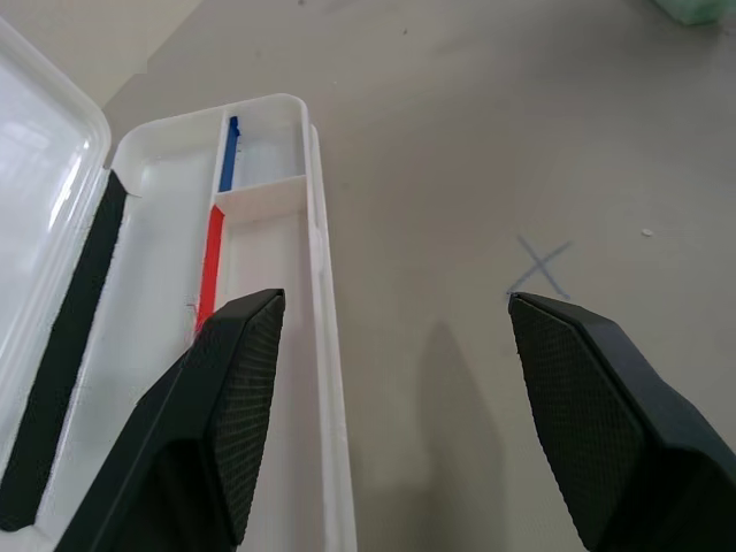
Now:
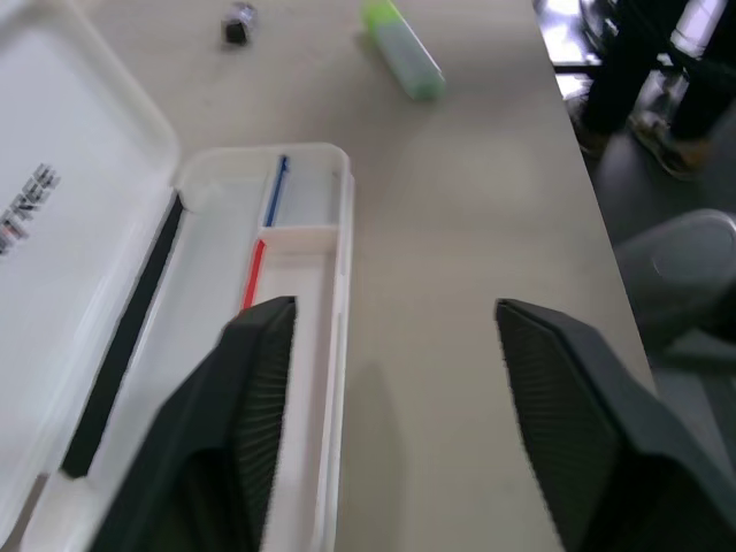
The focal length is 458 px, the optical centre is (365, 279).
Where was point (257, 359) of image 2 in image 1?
on the gripper
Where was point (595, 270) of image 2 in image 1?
out of view
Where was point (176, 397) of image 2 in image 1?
on the gripper
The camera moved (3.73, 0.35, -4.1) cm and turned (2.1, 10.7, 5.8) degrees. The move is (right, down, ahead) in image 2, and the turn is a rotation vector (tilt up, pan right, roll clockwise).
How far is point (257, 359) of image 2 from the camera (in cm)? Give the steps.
Same point in image 1: it moves with the camera, so can't triangulate
Depth ≈ 7.2 cm
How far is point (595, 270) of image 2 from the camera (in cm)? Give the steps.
Same point in image 1: out of view, so can't triangulate
Depth ≈ 19.2 cm
